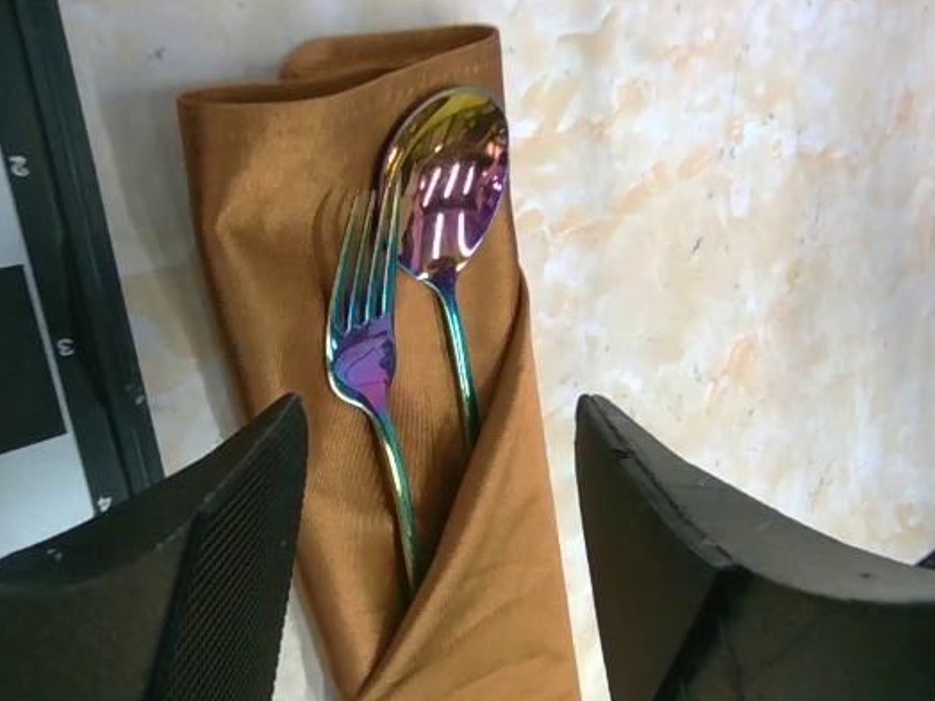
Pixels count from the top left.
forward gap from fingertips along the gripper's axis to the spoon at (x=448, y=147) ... 7.5 centimetres
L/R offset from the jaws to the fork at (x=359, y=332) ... 2.2 centimetres to the left
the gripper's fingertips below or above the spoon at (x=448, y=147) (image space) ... below
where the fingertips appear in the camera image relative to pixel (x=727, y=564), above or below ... above
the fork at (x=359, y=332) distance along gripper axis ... 4.4 centimetres
